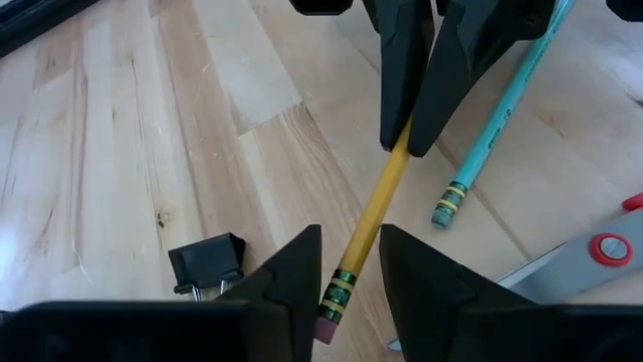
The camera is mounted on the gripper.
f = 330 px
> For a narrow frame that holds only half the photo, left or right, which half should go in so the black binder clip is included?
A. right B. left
B
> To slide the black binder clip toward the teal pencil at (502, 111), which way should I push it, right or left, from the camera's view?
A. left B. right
B
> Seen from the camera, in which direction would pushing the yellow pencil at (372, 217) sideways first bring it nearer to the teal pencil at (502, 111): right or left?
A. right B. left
A
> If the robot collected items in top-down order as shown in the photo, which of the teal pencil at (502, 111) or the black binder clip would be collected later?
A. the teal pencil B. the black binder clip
B
